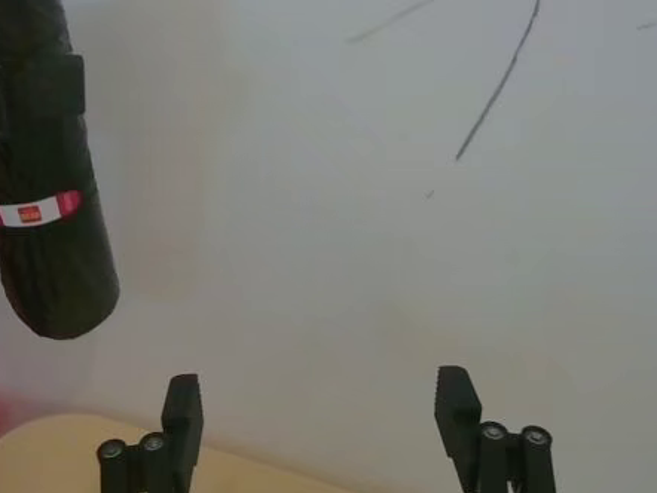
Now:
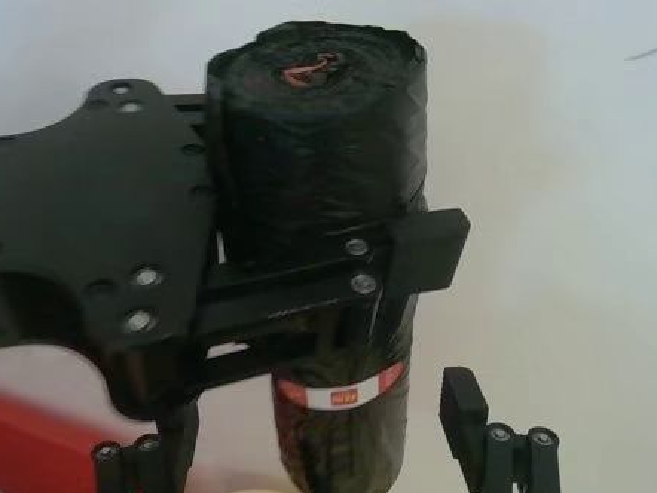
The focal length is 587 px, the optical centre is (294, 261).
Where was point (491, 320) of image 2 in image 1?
[265, 246]
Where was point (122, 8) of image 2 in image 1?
out of view
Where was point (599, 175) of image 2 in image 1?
[330, 126]
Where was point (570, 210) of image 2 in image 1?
[313, 154]
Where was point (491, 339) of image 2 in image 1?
[266, 263]
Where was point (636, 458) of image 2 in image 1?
[382, 359]
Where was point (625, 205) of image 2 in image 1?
[351, 150]
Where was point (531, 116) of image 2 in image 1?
[277, 78]
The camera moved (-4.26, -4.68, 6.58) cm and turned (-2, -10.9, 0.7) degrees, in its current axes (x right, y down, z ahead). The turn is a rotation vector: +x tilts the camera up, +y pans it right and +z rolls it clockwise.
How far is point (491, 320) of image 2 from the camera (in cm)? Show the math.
Match in image 1: (265, 246)
Lens distortion: small
With the camera's turn undone = (265, 246) rotated by (2, 10.9, -0.7) degrees = (377, 225)
Shift in x = 377 - 491 = -114 px
Pixels from centre = 377 - 294 = 83 px
Depth = (focal length * move right - pixels from centre * move ahead) / shift = (587 * (-4.26) - 83 * 6.58) / (-114) = (-2500.62 - 546.14) / (-114) = -3046.76 / (-114) = 26.7 cm
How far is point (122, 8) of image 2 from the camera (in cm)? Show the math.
Match in image 1: out of view, so can't triangulate
Depth by eye: about 24.8 cm
